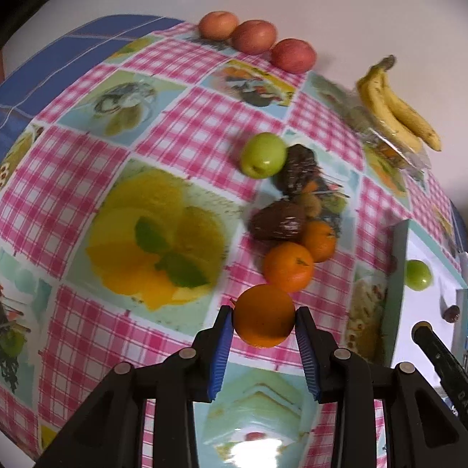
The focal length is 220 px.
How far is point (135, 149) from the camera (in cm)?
15.8
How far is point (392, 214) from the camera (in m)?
0.273
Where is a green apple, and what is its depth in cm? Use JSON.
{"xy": [262, 158], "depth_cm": 17.1}
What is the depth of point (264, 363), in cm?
15.9
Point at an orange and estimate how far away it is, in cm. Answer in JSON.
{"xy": [289, 265], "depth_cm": 15.7}
